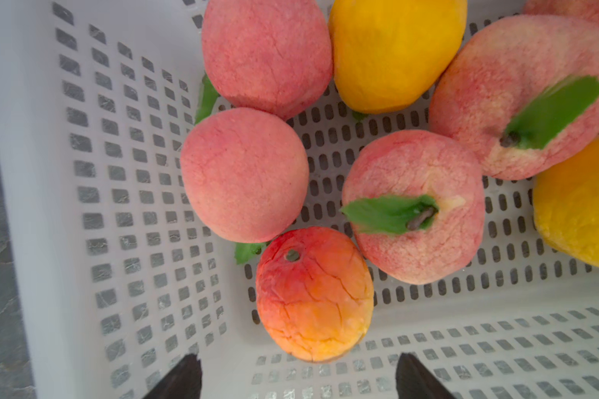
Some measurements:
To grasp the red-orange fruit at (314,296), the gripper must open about 6.0 centimeters.
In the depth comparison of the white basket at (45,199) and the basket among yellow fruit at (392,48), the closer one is the white basket.
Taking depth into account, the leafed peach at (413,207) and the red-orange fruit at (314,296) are 5.8 centimeters apart.
